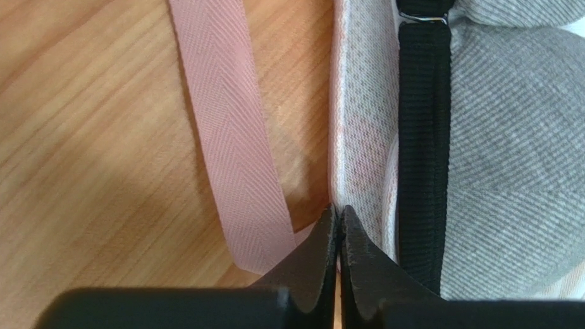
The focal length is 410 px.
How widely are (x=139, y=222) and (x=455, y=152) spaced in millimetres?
106

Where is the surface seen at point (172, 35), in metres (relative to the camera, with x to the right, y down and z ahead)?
(-0.035, -0.038, 0.124)

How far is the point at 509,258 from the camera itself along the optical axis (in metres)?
0.147

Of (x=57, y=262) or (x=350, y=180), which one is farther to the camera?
(x=350, y=180)

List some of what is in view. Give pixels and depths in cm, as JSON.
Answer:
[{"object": "grey cup", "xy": [539, 121], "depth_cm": 14.1}, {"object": "pink strap", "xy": [225, 121], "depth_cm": 13.2}]

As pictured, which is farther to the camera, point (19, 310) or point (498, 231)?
point (498, 231)

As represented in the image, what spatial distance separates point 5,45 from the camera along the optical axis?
0.356ft

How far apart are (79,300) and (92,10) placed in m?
0.102

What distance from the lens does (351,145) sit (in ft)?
0.474

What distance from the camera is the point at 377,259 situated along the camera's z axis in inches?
3.70

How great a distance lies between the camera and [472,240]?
0.145 metres

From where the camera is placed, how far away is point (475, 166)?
5.55 inches

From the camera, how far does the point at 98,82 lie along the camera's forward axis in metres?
0.118

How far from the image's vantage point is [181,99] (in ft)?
0.419

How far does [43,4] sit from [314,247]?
0.092m

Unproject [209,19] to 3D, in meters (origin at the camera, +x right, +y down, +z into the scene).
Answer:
(-0.024, -0.043, 0.125)

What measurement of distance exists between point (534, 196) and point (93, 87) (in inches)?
5.84
